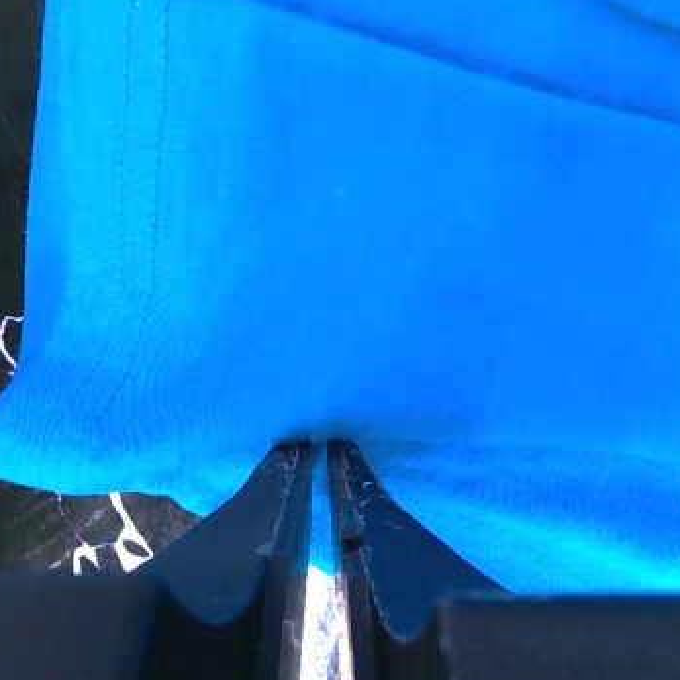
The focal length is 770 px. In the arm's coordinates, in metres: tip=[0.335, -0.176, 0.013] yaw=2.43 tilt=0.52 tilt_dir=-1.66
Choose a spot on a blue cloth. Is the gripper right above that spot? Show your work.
Blue cloth: at (534, 191)
Going straight down, the gripper lands at: (320, 462)
Error right in the picture ≈ 0.033 m
Error up in the picture ≈ 0.055 m
Picture right, in the arm's axes = (cos(yaw), sin(yaw)) = (cos(2.43), sin(2.43)) = (-0.757, 0.653)
Picture up, in the arm's axes = (-sin(yaw), cos(yaw)) = (-0.653, -0.757)
Move = error right * picture right + error up * picture up = 0.033 * (-0.757, 0.653) + 0.055 * (-0.653, -0.757) = (-0.061, -0.020) m
Target = tip + move = (0.335, -0.176) + (-0.061, -0.020) = (0.274, -0.196) m
Distance to move = sqrt((-0.061)^2 + (-0.020)^2) = 0.064 m
Lined up (within 0.02 m)? 0.064 >= 0.02, so no
